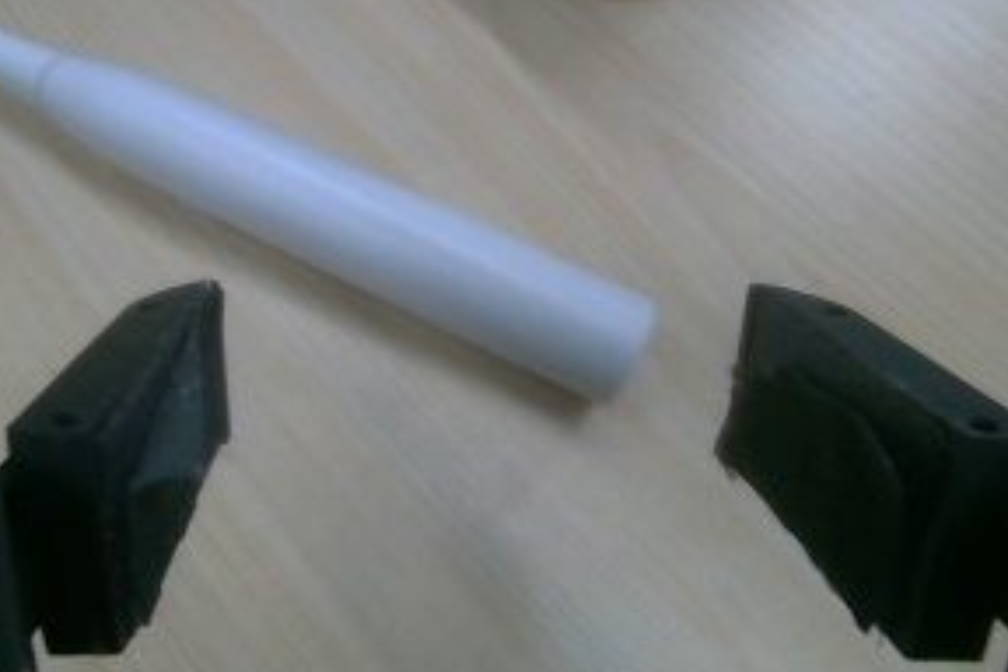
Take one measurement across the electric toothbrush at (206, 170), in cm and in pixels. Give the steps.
True size: about 2.4 cm
Endpoints: (190, 206), (233, 114)
Size in the image = sqrt((233 - 190)^2 + (206 - 114)^2) = 102 px
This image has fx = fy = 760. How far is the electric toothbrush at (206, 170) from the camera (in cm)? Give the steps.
Distance from the camera = focal length * true size / size in the image = 760 * 2.4 / 102 = 17.9 cm
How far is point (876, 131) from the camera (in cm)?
22.3
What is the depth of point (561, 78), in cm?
21.9
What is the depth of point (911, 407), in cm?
7.1
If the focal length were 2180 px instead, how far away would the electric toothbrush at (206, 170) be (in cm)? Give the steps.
Distance from the camera = focal length * true size / size in the image = 2180 * 2.4 / 102 = 51.3 cm
